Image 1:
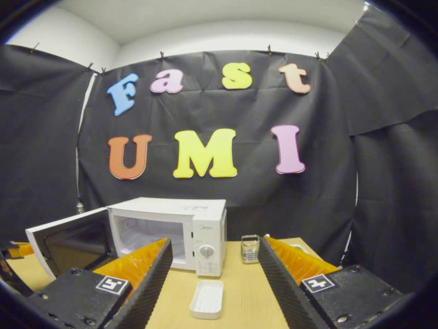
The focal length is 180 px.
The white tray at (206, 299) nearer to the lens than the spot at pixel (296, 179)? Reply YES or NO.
YES
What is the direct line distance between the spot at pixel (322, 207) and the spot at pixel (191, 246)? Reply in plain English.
I get 739mm.
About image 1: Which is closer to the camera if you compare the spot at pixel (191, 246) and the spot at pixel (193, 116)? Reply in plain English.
The spot at pixel (191, 246) is the nearer one.
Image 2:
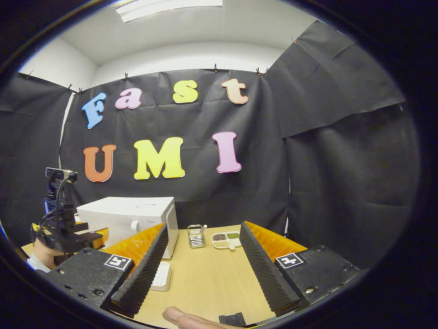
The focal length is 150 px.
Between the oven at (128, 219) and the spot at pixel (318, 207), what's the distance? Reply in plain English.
About 906mm.
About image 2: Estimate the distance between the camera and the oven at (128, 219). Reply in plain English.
It's about 428mm away.
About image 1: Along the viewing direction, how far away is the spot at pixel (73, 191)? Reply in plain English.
Roughly 874mm from the viewpoint.
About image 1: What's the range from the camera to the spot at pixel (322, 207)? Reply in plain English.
Roughly 823mm from the viewpoint.
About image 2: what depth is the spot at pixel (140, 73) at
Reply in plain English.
960mm from the camera.
